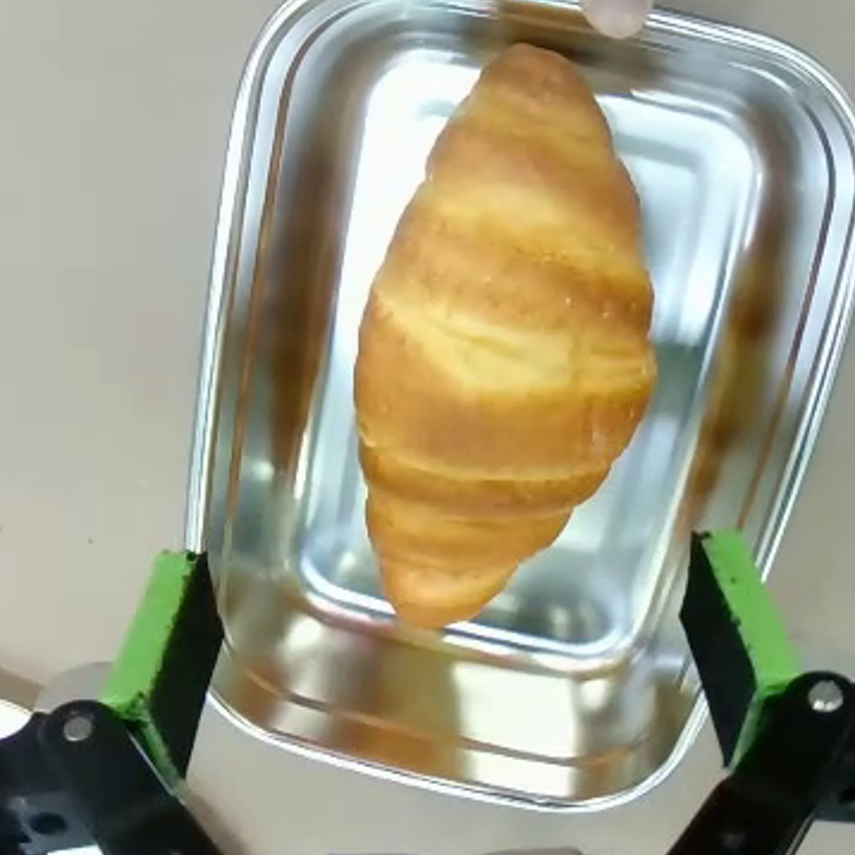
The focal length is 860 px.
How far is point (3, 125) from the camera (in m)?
0.24
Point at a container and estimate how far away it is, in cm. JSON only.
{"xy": [803, 154], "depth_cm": 17.2}
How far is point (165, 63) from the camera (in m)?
0.23
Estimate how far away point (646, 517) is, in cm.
22.8
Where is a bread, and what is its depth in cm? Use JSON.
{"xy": [500, 340], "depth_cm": 17.8}
